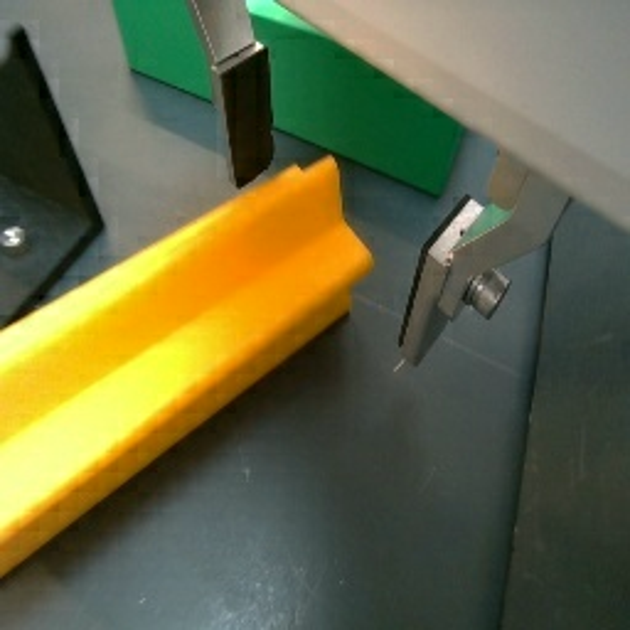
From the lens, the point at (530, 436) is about 0.14 m away.
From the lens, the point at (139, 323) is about 0.12 m away.
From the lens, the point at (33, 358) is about 0.11 m away.
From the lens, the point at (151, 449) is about 0.13 m away.
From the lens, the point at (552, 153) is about 0.06 m away.
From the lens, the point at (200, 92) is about 0.25 m away.
